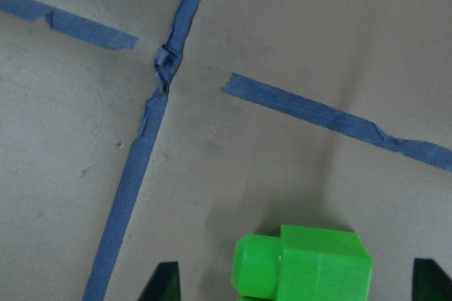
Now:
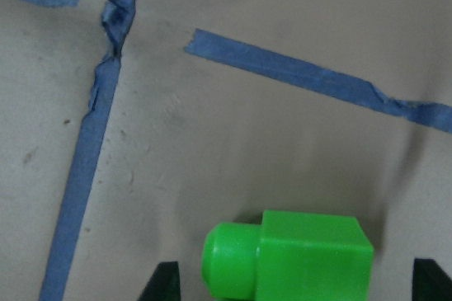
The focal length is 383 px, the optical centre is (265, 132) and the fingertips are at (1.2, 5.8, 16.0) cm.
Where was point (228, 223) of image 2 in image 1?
[254, 234]
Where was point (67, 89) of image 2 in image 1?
[120, 117]
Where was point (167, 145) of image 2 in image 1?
[203, 167]
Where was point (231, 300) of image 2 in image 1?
[253, 299]
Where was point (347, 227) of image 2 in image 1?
[352, 242]
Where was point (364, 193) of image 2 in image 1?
[364, 213]
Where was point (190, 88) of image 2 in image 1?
[224, 121]
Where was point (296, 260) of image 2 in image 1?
[311, 267]
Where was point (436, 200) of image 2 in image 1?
[424, 221]
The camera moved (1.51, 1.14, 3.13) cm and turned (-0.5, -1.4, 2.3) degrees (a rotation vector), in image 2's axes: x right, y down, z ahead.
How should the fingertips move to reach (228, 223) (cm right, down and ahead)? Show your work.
Match in image 1: (254, 234)
Lens distortion: small
With the camera's turn undone = (254, 234) rotated by (0.5, 1.4, -2.3) degrees = (267, 231)
Disparity in x = 267 − 228 = 39 px
Pixels from centre = 267 − 265 = 2 px
Depth = (focal length × move right − pixels from centre × move ahead) / disparity = (383 × 1.51 − 2 × 3.13) / 39 = (578.33 − 6.26) / 39 = 572.07 / 39 = 14.7 cm
Right of the camera = (x − centre x) × depth / focal length = (228 − 265) × 14.7 / 383 = -1.4 cm
Down from the camera = (y − centre y) × depth / focal length = (223 − 132) × 14.7 / 383 = 3.5 cm
From the fingertips = (right, down, depth) − fingertips = (-1.4, 3.5, 14.7) − (1.2, 5.8, 16.0) = (-2.6, -2.3, -1.3) cm
Would the fingertips close on that exact spot? no
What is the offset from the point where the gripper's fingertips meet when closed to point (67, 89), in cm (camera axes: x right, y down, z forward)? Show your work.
Match in image 1: (120, 117)
Lens distortion: small
With the camera's turn undone = (120, 117) rotated by (0.5, 1.4, -2.3) degrees = (130, 119)
Disparity in x = 130 − 67 = 63 px
Pixels from centre = 130 − 265 = -135 px
Depth = (focal length × move right − pixels from centre × move ahead) / disparity = (383 × 1.51 − (-135) × 3.13) / 63 = (578.33 − (-422.55)) / 63 = 1000.88 / 63 = 15.9 cm
Right of the camera = (x − centre x) × depth / focal length = (67 − 265) × 15.9 / 383 = -8.2 cm
Down from the camera = (y − centre y) × depth / focal length = (89 − 132) × 15.9 / 383 = -1.8 cm
From the fingertips = (right, down, depth) − fingertips = (-8.2, -1.8, 15.9) − (1.2, 5.8, 16.0) = (-9.4, -7.6, -0.1) cm
Would the fingertips close on that exact spot? no
